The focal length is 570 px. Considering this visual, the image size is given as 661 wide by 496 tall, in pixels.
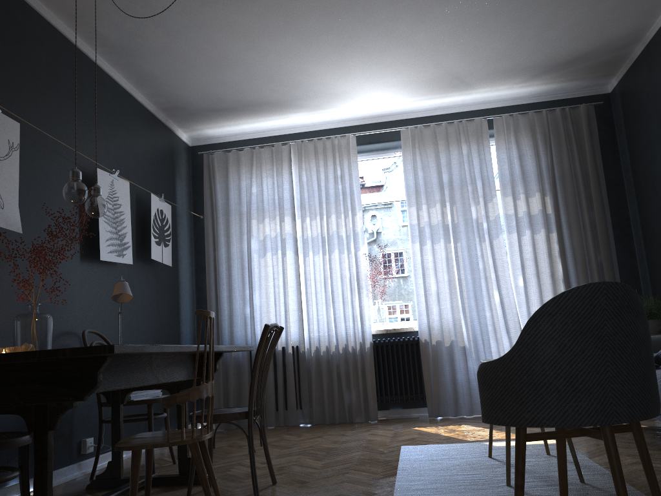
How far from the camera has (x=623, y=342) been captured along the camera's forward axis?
186 cm

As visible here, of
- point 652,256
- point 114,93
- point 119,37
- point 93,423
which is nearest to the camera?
point 93,423

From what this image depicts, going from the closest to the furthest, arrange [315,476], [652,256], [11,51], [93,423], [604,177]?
[315,476] < [11,51] < [93,423] < [652,256] < [604,177]

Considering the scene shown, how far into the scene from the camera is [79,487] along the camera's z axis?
3.26 m

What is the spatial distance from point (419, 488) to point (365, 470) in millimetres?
560

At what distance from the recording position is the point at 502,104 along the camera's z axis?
5.70 metres

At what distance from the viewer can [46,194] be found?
3.60 m

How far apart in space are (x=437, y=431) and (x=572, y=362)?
2.73 meters

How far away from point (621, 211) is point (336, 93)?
9.50ft

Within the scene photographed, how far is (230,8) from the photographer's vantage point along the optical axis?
3883 mm

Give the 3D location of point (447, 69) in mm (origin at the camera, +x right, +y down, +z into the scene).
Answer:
(1019, -1632, 4977)

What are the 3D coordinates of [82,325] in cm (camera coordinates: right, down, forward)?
(-167, 46, 385)

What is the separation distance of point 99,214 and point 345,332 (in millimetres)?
2966

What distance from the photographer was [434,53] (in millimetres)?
4696

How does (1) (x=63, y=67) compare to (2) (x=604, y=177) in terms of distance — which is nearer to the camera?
(1) (x=63, y=67)

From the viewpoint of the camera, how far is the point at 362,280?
5452 mm

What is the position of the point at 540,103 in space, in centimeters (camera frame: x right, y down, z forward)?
(208, -153, 567)

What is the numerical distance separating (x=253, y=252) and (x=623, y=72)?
3836 millimetres

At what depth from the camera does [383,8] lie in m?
4.01

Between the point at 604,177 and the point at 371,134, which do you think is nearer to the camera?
the point at 604,177

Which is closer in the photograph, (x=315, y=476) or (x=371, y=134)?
(x=315, y=476)

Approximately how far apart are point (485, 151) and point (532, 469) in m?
3.39

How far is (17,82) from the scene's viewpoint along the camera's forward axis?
342 centimetres
